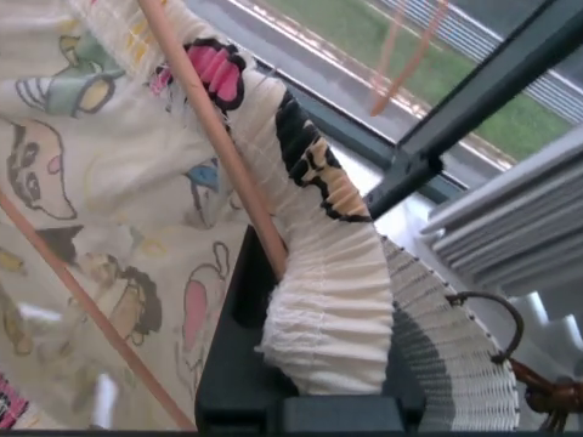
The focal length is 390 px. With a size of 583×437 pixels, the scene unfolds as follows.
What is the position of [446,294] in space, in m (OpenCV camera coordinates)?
(0.307, 0.152, 0.820)

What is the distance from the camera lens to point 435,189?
1445 mm

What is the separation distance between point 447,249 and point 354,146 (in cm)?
46.6

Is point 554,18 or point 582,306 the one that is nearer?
point 554,18

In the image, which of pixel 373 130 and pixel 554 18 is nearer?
pixel 554 18

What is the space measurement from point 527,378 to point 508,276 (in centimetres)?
31.6

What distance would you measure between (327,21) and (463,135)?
0.53 metres

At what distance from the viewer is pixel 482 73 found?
116.6 centimetres

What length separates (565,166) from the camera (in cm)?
108.4

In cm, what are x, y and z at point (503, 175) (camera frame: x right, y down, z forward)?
(61.3, -12.6, 120.7)

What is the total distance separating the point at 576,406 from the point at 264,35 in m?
1.38

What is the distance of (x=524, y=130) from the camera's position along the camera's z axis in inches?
48.63

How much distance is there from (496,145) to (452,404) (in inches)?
32.34

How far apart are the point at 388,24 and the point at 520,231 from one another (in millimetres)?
712

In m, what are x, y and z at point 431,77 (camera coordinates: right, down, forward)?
(0.422, -0.430, 1.238)

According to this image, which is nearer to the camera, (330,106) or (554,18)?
(554,18)

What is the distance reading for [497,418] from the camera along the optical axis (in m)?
0.78

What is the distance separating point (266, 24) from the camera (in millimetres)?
1237

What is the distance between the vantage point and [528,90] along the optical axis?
115.1 centimetres

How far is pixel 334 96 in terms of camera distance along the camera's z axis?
1372 mm

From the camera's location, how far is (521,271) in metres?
1.32
